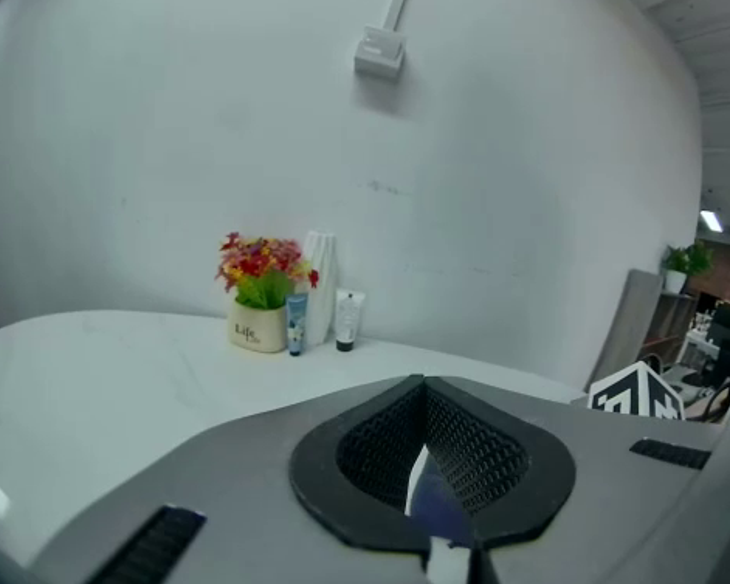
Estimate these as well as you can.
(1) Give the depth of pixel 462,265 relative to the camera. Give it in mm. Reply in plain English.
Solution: I'd say 488mm.
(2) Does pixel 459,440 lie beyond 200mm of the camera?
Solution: no
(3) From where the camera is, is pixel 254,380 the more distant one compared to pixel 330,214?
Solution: no
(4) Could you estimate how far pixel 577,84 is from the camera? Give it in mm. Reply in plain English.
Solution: That's 322mm.
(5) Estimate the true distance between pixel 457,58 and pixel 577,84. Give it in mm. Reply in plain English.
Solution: About 392mm.
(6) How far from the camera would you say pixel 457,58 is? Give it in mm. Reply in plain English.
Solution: Maybe 328mm.
